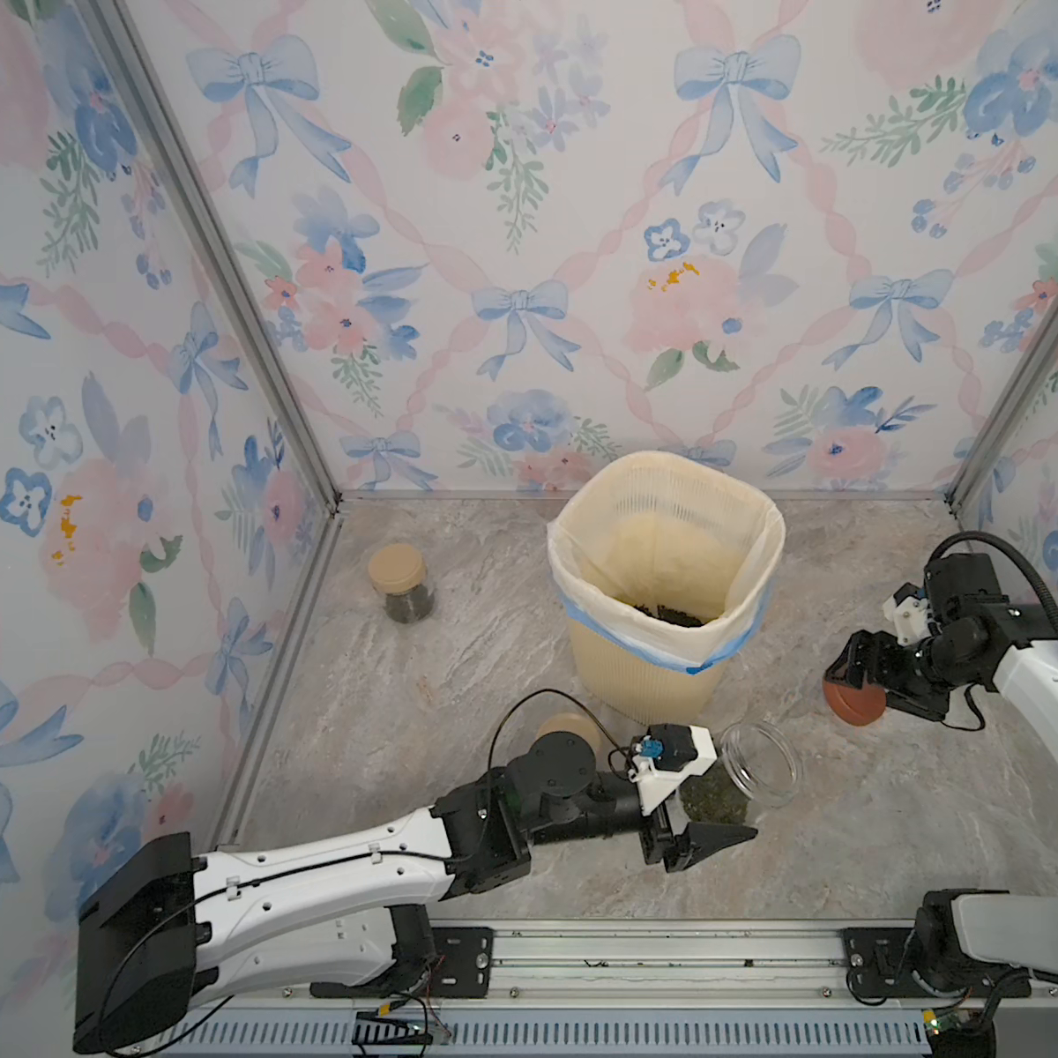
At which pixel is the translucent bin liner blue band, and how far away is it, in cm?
(667, 568), 99.7 cm
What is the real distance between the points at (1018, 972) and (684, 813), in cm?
46.8
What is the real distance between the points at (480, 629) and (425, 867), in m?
0.555
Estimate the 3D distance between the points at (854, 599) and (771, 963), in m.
0.559
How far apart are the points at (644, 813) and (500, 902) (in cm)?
32.5
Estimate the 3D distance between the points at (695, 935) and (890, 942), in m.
0.225
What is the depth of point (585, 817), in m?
0.591
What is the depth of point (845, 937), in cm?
77.1
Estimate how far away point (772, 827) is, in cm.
85.8
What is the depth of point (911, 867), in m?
0.831
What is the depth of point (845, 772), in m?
0.905
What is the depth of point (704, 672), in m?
0.736
